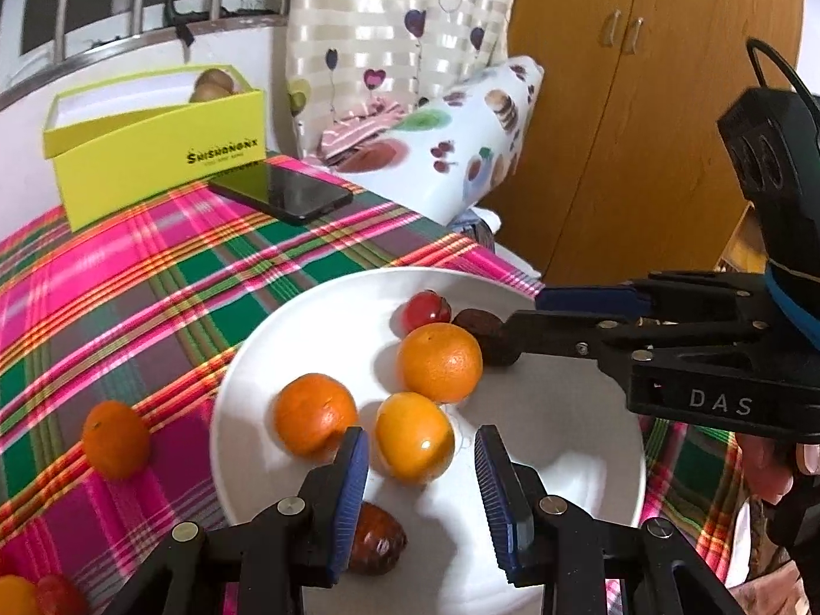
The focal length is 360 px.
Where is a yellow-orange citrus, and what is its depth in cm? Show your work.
Position in the image: (415, 438)
Endpoints: (393, 394), (434, 478)
Size in the image = √((434 − 393)² + (478 − 394)²) = 93 px
Physical size ≈ 3.7 cm
Depth = focal length × physical size / size in the image = 360 × 3.7 / 93 = 14.3 cm
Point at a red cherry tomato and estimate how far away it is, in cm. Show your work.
Position in the image: (425, 308)
Endpoints: (400, 317), (447, 303)
Size in the image = √((447 − 400)² + (317 − 303)²) = 49 px
Physical size ≈ 2.6 cm
Depth = focal length × physical size / size in the image = 360 × 2.6 / 49 = 19.1 cm
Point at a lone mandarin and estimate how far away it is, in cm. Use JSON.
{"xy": [116, 440], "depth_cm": 10.9}
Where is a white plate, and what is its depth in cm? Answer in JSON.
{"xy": [569, 443], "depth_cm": 16.9}
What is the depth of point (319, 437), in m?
0.131
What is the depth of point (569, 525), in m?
0.069
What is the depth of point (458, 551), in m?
0.128
